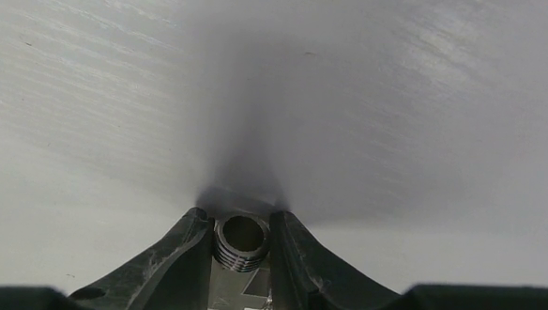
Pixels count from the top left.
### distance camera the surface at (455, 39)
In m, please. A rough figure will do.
The surface at (455, 39) sits about 0.10 m away.

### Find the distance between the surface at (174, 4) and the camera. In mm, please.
Maybe 95 mm.

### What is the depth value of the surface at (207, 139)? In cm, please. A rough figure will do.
12 cm.

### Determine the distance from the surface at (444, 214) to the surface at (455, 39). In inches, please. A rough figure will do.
Around 3 in.

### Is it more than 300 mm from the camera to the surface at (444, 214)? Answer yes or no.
no

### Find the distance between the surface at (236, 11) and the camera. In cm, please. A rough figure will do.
Around 10 cm.

